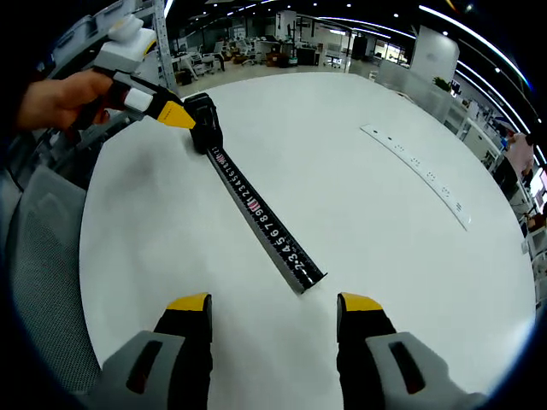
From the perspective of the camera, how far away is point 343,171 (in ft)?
0.786

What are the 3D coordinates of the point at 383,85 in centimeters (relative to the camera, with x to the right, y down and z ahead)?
(56.1, -66.1, 66.9)

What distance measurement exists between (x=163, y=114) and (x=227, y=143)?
123 millimetres

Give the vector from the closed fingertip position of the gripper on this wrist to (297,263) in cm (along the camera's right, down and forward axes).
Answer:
(1.3, -1.5, 2.6)

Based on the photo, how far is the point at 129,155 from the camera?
27.4cm

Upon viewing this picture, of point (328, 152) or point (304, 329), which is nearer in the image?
point (304, 329)

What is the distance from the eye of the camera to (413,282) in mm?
150

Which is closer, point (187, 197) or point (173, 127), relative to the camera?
point (187, 197)

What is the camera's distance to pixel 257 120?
317mm

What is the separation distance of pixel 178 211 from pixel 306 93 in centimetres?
43.9

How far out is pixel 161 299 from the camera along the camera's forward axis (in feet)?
0.452

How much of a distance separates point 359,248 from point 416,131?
1.446 feet

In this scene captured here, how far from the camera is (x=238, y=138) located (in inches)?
10.97

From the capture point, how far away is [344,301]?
3.43 inches

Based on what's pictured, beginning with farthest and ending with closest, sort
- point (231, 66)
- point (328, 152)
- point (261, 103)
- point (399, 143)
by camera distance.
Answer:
point (231, 66) > point (261, 103) > point (399, 143) > point (328, 152)

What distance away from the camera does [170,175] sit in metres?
0.232

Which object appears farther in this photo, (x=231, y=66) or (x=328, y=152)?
(x=231, y=66)

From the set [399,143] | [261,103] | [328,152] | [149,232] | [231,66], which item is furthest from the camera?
[231,66]

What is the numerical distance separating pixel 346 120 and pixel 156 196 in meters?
0.381

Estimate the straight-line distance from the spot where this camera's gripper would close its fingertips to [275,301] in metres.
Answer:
0.029

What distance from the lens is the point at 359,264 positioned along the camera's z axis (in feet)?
0.544

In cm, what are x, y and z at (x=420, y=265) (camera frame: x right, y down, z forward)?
(17.3, 6.7, 16.0)

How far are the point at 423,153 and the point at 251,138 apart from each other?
37.3cm

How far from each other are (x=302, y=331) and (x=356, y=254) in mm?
95

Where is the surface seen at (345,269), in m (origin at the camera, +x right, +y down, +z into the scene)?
(0.067, 0.059, 0.163)

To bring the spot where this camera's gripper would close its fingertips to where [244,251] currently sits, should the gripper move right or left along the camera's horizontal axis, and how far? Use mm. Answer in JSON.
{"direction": "left", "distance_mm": 37}

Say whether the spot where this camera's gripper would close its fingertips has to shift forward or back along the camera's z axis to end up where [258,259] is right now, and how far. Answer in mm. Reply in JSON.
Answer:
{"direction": "forward", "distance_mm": 43}
